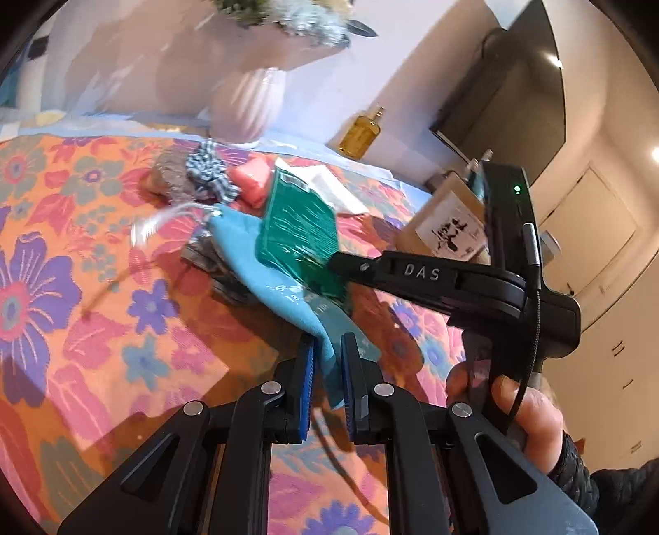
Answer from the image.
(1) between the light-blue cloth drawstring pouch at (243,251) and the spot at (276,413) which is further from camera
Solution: The light-blue cloth drawstring pouch at (243,251).
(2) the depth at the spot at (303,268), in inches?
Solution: 5.8 inches.
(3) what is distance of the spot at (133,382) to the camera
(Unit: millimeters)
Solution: 90 millimeters.
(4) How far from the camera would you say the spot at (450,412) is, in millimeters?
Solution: 63 millimeters.
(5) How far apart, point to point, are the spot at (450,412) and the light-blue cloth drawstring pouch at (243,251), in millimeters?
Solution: 116 millimeters.
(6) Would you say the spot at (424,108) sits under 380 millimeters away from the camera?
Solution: No.
